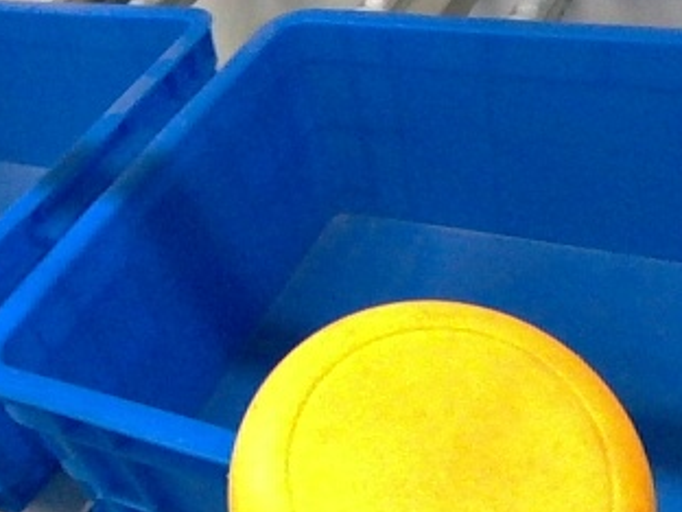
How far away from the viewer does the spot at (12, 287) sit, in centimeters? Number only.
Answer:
47.6
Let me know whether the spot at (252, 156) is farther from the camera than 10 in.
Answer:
yes
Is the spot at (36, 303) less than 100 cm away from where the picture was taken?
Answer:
yes
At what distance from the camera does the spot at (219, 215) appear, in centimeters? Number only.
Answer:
53.7
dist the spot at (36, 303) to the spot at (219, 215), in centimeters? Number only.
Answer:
14.9
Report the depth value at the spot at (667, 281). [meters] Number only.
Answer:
0.554
